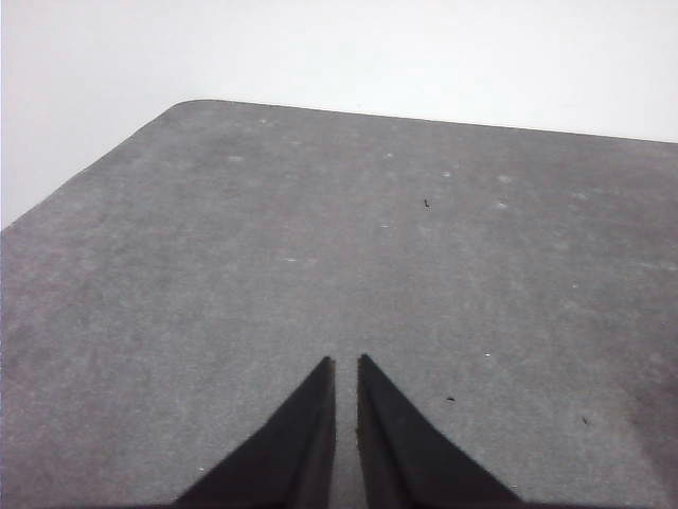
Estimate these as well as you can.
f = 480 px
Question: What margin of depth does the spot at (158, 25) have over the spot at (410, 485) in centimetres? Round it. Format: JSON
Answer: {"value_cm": 59}

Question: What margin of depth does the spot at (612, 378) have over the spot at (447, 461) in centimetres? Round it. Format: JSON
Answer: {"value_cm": 22}

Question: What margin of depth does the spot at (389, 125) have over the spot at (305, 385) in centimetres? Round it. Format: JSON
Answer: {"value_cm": 57}

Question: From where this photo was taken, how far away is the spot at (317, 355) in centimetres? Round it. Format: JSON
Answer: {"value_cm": 29}

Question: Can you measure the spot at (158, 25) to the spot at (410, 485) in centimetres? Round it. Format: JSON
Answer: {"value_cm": 74}

